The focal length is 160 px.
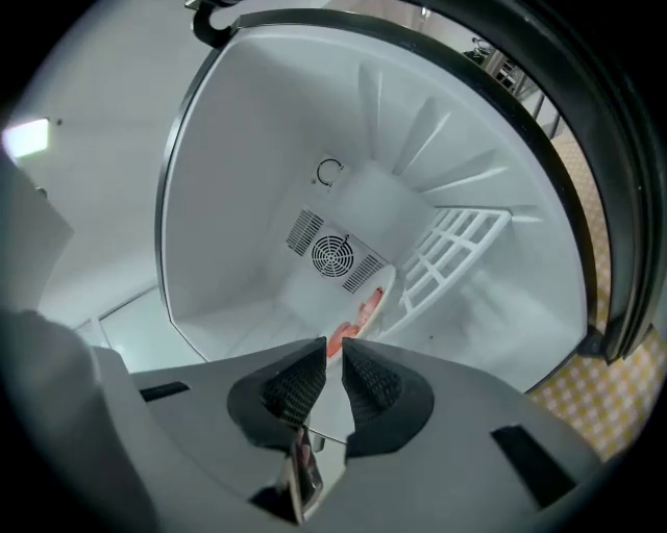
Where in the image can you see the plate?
[378,295]

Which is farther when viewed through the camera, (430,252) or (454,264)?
(430,252)

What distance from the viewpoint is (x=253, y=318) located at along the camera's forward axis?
291 mm

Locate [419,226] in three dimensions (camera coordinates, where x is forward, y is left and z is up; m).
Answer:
(0.239, -0.141, 0.059)

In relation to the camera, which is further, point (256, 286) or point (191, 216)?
point (256, 286)

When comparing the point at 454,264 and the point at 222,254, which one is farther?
the point at 222,254

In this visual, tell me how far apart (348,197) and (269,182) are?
0.423ft

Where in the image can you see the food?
(364, 309)

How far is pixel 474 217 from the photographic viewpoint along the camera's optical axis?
107mm

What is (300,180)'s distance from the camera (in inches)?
10.39

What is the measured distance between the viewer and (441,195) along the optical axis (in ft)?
0.486

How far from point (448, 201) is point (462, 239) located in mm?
67

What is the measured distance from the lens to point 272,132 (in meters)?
0.144

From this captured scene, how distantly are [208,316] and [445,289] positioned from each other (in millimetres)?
345

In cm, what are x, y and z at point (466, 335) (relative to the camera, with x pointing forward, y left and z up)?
(19.6, -21.2, -11.9)

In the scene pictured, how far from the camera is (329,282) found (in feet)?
1.053

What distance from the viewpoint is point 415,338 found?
0.297m

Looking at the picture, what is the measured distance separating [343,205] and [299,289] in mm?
204

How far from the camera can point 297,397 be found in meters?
0.068
